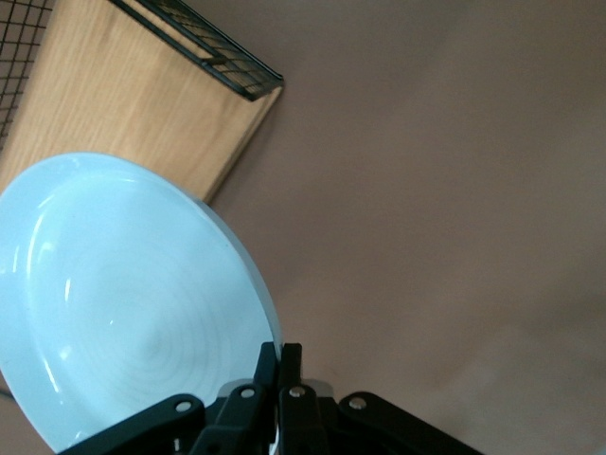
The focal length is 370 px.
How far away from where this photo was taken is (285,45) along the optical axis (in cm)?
40.1

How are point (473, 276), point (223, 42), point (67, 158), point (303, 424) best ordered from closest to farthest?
point (303, 424), point (67, 158), point (223, 42), point (473, 276)

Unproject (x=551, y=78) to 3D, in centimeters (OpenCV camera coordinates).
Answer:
(27.8, -17.0, 40.9)

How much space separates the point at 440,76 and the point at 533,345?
0.440 m

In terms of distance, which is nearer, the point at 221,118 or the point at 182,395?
the point at 182,395

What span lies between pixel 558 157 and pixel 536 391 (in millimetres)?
405

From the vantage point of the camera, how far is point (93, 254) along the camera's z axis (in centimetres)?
18.7

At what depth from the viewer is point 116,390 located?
7.99 inches

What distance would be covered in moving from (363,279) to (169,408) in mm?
437

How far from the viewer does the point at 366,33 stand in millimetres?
394

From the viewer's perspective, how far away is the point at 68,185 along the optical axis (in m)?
0.172

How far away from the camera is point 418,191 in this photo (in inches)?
18.46

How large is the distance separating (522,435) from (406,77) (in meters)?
0.658

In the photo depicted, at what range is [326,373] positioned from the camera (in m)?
0.603

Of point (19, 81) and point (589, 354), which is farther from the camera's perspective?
point (589, 354)

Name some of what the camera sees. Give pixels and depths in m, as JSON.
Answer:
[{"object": "plate", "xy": [124, 295], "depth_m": 0.188}]

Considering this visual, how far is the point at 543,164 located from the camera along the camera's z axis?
0.450 metres

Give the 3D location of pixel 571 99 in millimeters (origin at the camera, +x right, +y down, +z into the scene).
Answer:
(306, -150, 418)
